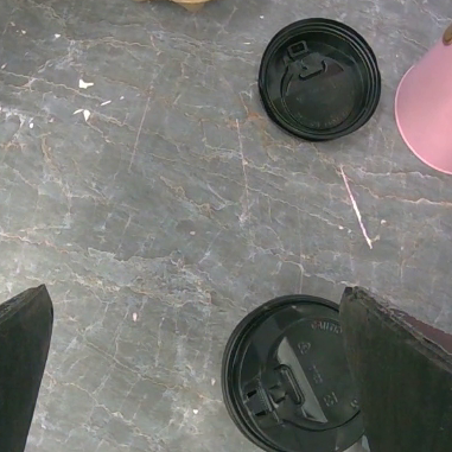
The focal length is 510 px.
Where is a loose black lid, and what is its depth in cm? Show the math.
Location: (319, 78)
Edge pixels: (319, 19), (319, 140)
Apparent size = 140 - 19 = 121 px
Actual size ~ 9.4 cm
Depth = focal length * actual size / apparent size = 510 * 9.4 / 121 = 39.6 cm
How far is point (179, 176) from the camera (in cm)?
39.2
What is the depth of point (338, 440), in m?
0.272
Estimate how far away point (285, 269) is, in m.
0.387
